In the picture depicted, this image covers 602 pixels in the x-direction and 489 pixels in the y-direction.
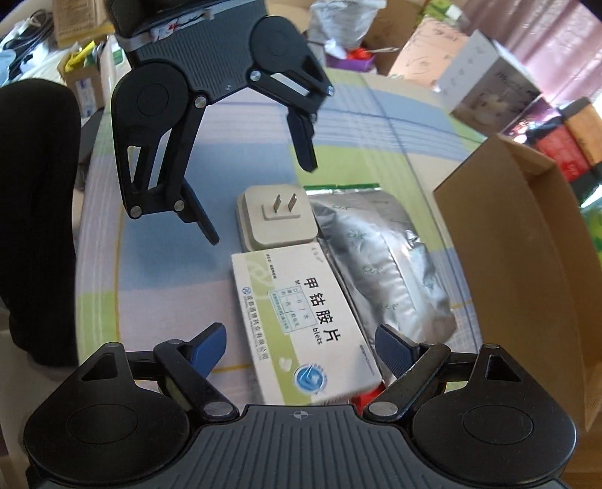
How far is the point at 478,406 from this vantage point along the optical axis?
50mm

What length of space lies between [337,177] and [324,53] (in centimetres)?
74.0

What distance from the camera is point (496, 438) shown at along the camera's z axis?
39mm

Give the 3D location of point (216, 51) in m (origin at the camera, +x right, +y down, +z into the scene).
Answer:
(-0.038, -0.099, 0.101)

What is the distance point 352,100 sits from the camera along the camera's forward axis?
1.124ft

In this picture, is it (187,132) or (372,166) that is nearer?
(187,132)

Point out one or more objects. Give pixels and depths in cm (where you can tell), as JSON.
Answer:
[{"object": "silver foil pouch", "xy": [376, 263]}, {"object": "open cardboard box", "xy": [527, 245], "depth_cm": 20.1}, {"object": "white plug adapter", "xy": [277, 222], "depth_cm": 20.0}]

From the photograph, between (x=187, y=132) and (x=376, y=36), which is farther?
(x=376, y=36)

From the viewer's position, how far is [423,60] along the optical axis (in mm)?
879

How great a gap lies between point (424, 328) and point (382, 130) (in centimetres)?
26.8

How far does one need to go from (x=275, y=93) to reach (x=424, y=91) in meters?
0.463

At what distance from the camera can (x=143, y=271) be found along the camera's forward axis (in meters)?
0.184

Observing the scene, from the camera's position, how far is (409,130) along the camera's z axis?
356 millimetres

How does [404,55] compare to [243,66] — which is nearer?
[243,66]

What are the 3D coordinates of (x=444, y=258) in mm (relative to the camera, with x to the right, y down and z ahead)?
(162, -4, 281)

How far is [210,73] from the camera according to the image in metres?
0.106

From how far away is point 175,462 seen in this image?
39mm

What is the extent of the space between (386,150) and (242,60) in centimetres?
25.2
